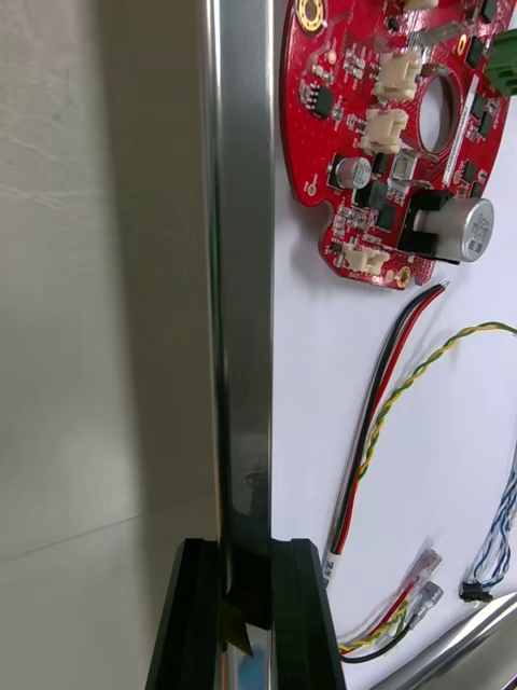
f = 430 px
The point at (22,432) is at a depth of 107 millimetres.
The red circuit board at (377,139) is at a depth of 114 millimetres.
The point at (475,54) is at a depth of 125 millimetres.
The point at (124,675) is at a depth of 148 millimetres.
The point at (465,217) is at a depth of 121 millimetres.
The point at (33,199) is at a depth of 93 millimetres.
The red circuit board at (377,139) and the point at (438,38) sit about 32 millimetres from each other.
